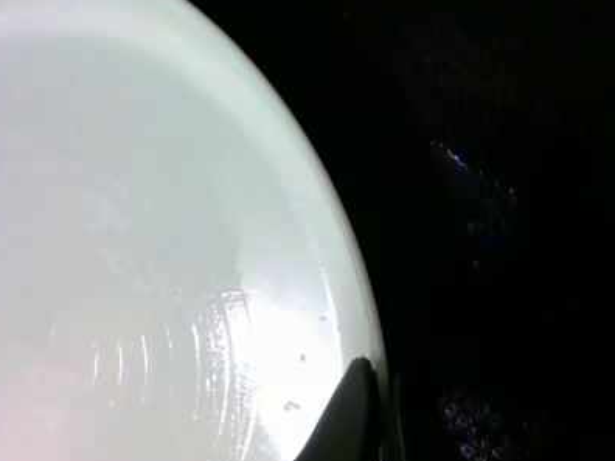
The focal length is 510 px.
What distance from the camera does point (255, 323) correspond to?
0.376 feet

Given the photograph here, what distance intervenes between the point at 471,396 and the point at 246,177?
66 mm

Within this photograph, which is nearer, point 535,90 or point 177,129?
point 535,90

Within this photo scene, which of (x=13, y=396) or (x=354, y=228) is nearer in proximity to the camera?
(x=354, y=228)

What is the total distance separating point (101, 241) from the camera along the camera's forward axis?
0.421ft

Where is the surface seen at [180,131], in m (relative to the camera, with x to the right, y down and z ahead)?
(-0.028, -0.022, 0.117)

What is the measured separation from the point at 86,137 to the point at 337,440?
0.312ft

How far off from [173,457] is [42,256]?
0.059 metres

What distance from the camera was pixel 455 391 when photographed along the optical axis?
0.099 meters

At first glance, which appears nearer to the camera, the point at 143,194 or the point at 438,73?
the point at 438,73

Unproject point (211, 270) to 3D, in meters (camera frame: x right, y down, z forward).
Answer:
(-0.021, 0.009, 0.118)

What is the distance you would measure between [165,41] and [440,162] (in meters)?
0.066

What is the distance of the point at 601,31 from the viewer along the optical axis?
0.085 metres

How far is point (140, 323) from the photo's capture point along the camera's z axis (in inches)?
4.97

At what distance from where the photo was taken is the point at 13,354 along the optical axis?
0.142 metres

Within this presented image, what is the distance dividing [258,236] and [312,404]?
0.038m

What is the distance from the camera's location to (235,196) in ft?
0.373

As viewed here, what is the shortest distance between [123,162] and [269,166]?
0.038 metres

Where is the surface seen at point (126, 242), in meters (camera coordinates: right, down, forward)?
(-0.042, 0.003, 0.126)

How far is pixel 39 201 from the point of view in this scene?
13.4cm

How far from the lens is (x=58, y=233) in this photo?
0.436ft
